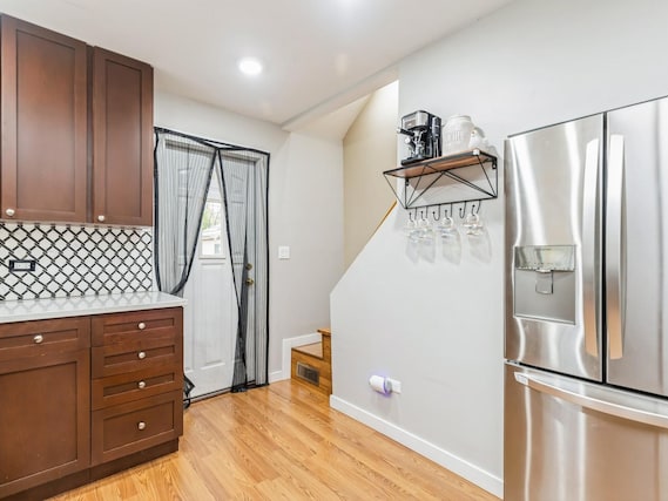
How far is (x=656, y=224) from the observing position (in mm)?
1193

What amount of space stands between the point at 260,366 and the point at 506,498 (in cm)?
228

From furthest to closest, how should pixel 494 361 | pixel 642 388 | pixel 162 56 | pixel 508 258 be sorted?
1. pixel 162 56
2. pixel 494 361
3. pixel 508 258
4. pixel 642 388

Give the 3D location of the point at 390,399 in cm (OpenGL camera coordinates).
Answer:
(38, -101, -242)

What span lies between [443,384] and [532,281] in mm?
913

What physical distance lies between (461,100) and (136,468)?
2834mm

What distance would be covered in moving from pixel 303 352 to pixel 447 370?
66.1 inches

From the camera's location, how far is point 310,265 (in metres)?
3.75

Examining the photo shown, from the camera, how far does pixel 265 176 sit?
11.1 feet

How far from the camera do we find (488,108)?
1952 millimetres

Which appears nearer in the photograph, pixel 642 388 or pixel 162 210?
pixel 642 388

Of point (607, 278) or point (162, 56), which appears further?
point (162, 56)

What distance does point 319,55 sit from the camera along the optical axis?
233 cm

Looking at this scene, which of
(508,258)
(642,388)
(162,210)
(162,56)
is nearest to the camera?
(642,388)

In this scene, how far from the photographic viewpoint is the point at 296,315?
363 cm

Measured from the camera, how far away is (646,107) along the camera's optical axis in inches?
47.4

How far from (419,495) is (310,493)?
56cm

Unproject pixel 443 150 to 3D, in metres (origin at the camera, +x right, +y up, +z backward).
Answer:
(0.61, 0.56, -2.03)

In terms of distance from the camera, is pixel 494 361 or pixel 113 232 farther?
pixel 113 232

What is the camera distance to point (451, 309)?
206 cm

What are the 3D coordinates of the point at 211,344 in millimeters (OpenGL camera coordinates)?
(-1067, -820, -3109)

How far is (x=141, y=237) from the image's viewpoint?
2695mm

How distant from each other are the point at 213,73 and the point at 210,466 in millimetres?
2552
